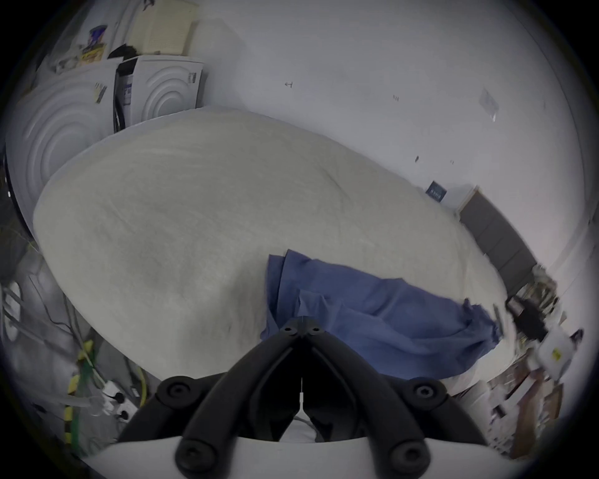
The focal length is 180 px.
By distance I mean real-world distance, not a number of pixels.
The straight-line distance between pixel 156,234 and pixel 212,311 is 0.136m.
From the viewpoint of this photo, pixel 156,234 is 0.192m away.
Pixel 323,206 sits 0.368m from the camera.
